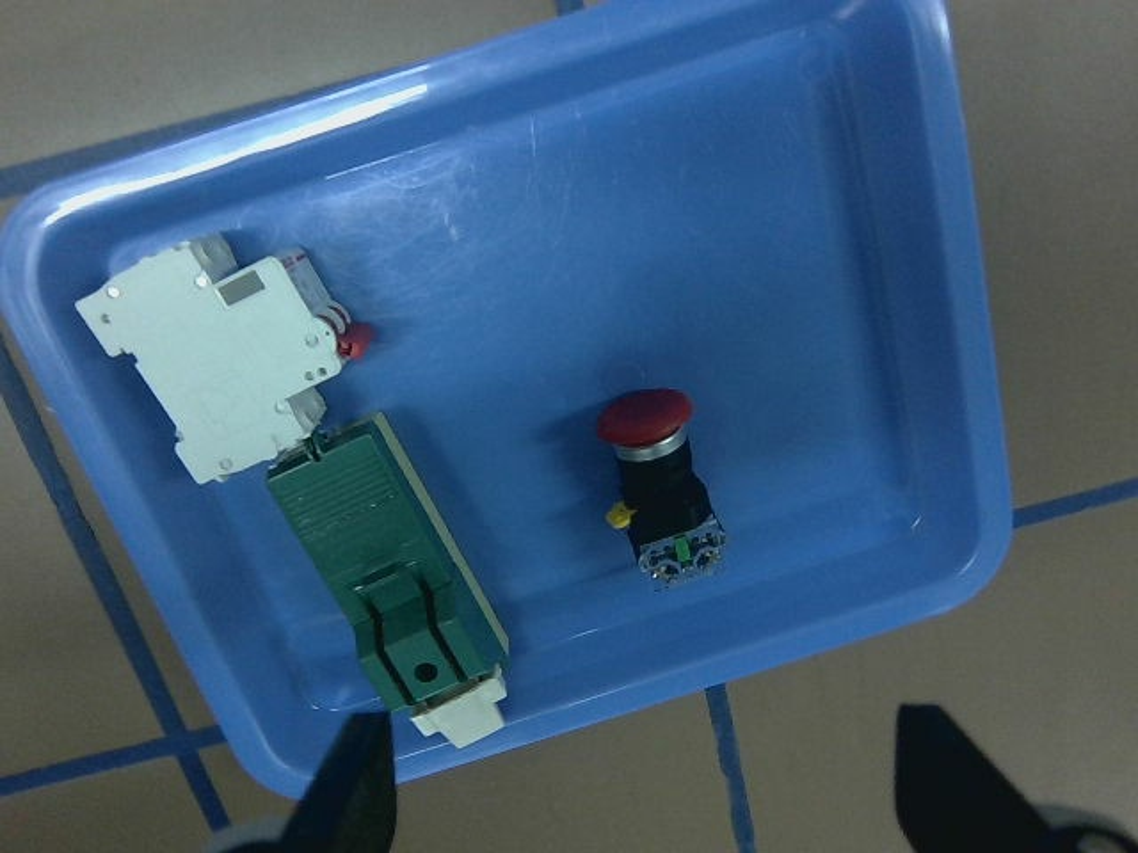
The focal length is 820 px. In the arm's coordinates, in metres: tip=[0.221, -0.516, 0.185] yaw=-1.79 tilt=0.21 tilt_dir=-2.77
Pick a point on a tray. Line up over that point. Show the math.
Tray: pixel (747, 198)
Spot straight below the gripper: (553, 443)
Error right in the picture ≈ 0.077 m
Error up in the picture ≈ 0.095 m
Picture right, in the arm's axes = (cos(yaw), sin(yaw)) = (cos(-1.79), sin(-1.79)) = (-0.217, -0.976)
Picture up, in the arm's axes = (-sin(yaw), cos(yaw)) = (0.976, -0.217)
Move = error right * picture right + error up * picture up = 0.077 * (-0.217, -0.976) + 0.095 * (0.976, -0.217) = (0.076, -0.096) m
New position = tip + move = (0.221, -0.516) + (0.076, -0.096) = (0.297, -0.612) m
Distance to move = sqrt(0.076^2 + (-0.096)^2) = 0.122 m
Lined up already (within 0.02 m)? 0.122 >= 0.02, so no
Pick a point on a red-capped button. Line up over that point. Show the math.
Red-capped button: pixel (658, 486)
Spot straight below the gripper: (553, 443)
Error right in the picture ≈ 0.037 m
Error up in the picture ≈ -0.010 m
Picture right, in the arm's axes = (cos(yaw), sin(yaw)) = (cos(-1.79), sin(-1.79)) = (-0.217, -0.976)
Picture up, in the arm's axes = (-sin(yaw), cos(yaw)) = (0.976, -0.217)
Move = error right * picture right + error up * picture up = 0.037 * (-0.217, -0.976) + (-0.010) * (0.976, -0.217) = (-0.018, -0.034) m
New position = tip + move = (0.221, -0.516) + (-0.018, -0.034) = (0.203, -0.550) m
Distance to move = sqrt((-0.018)^2 + (-0.034)^2) = 0.038 m
Lined up already (within 0.02 m)? 0.038 >= 0.02, so no
